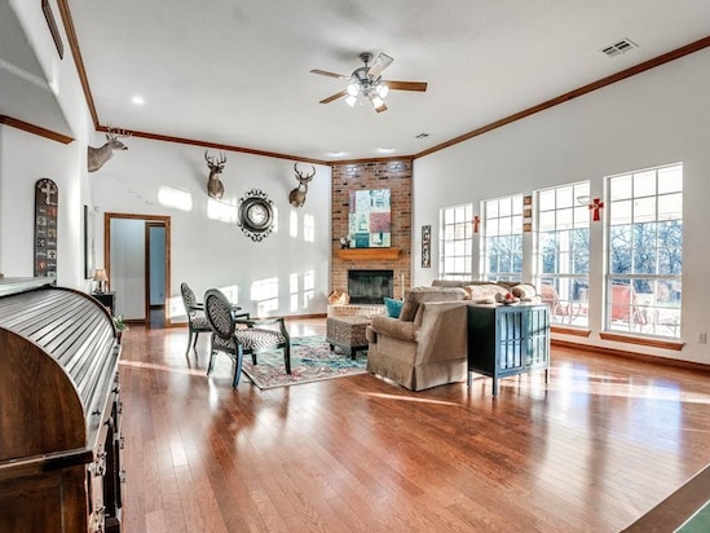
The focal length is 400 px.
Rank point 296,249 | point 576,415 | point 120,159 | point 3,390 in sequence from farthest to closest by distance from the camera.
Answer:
1. point 296,249
2. point 120,159
3. point 576,415
4. point 3,390

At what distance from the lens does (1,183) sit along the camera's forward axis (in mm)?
3955

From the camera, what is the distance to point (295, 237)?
8561 mm

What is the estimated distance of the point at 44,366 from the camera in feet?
2.45

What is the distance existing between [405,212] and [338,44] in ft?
15.5

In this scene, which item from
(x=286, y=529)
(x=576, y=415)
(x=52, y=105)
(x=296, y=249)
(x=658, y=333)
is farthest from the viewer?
(x=296, y=249)

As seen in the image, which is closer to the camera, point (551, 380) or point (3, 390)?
point (3, 390)

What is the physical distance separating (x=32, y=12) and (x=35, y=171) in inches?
80.1

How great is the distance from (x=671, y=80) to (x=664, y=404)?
362 centimetres

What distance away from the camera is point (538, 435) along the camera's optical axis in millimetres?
2640

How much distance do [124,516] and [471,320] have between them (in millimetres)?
2948

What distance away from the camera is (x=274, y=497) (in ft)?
6.39

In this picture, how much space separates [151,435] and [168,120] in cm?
536

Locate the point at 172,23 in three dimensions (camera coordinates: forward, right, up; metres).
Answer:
(3.90, -1.75, 2.33)

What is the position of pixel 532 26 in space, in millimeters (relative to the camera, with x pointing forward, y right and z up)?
(3901, 1730, 2337)

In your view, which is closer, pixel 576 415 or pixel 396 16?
pixel 576 415

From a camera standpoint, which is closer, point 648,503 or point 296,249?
point 648,503

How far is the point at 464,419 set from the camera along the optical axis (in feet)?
9.60

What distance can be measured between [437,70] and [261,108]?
8.59ft

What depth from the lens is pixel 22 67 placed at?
9.77 ft

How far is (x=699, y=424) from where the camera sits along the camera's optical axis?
279cm

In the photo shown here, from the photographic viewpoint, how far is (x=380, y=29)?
3.95 meters

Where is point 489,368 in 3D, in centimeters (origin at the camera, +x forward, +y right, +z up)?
(356, 121, -91)
